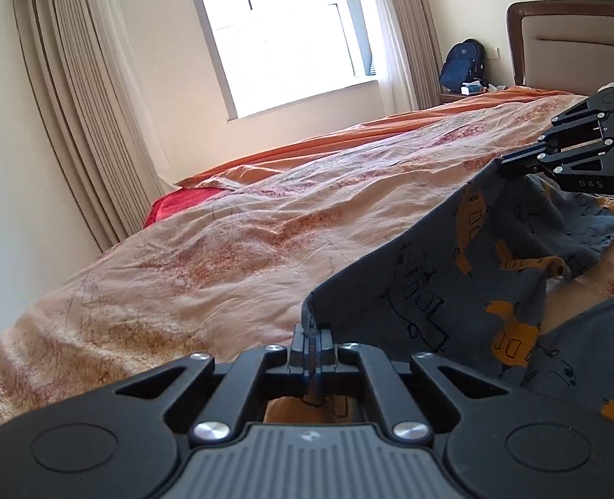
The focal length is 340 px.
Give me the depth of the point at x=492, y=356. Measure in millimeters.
~205 millimeters
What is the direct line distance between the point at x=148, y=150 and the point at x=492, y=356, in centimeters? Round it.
~239 centimeters
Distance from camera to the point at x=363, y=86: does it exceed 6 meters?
nope
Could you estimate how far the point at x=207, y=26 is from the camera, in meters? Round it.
~2.03 meters
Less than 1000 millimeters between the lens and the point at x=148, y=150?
nope
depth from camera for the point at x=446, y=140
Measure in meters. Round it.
~0.80 meters
